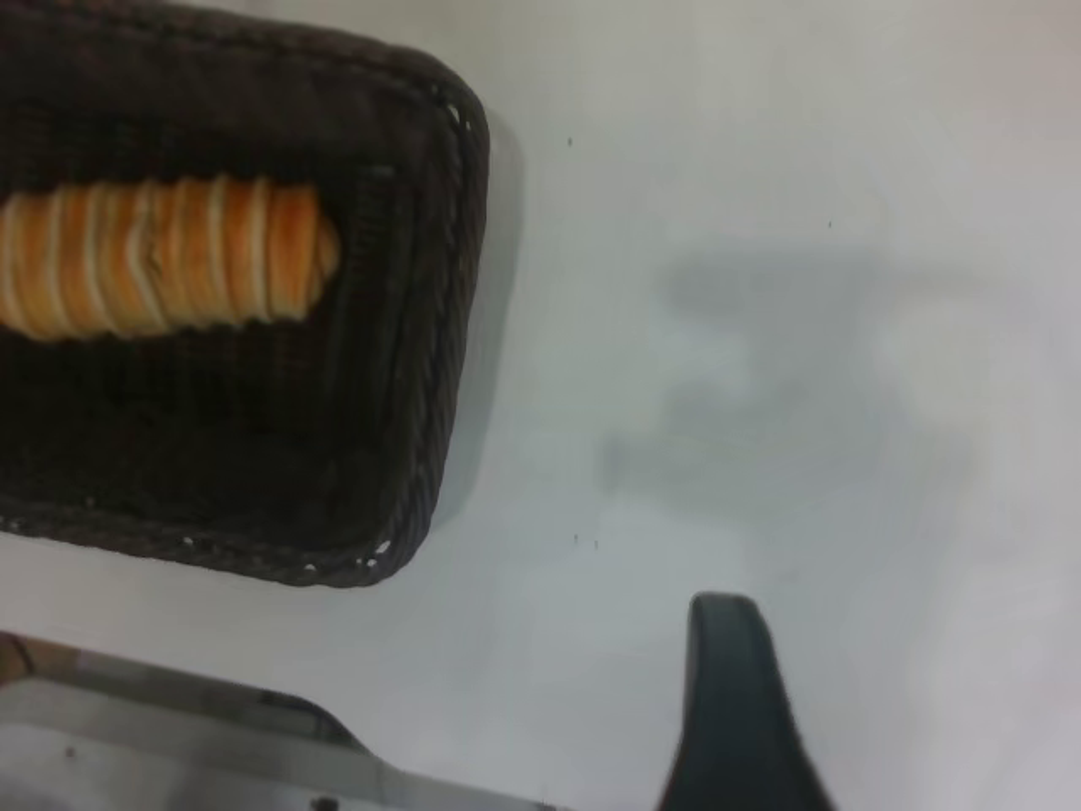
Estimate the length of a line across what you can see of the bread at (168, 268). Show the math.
True size ~ 6.1 cm
Edge pixels: (164, 182), (172, 331)
Apparent size = sqrt((172 - 164)**2 + (331 - 182)**2) = 149 px
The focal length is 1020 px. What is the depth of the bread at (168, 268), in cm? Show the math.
Distance from the camera = focal length * true size / apparent size = 1020 * 6.1 / 149 = 41.8 cm
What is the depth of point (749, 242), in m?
0.458
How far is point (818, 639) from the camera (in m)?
0.471
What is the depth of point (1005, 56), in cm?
44.3
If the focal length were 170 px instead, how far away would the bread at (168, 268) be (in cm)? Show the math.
Distance from the camera = focal length * true size / apparent size = 170 * 6.1 / 149 = 7.0 cm
